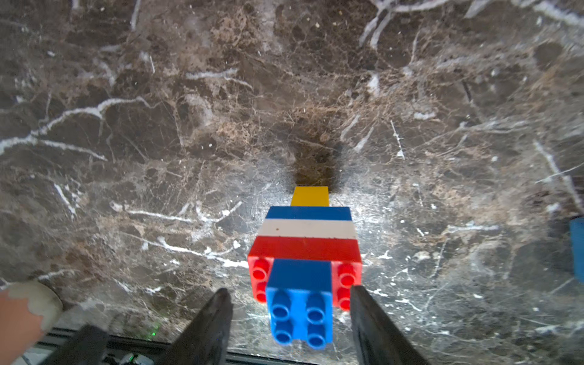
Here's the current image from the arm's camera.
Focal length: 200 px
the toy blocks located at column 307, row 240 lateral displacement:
right by 0.010 m
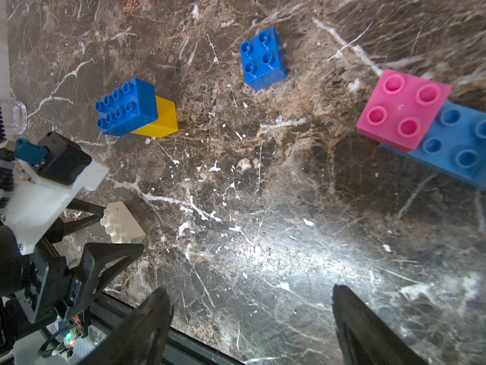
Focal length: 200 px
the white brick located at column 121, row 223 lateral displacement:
left by 0.173 m
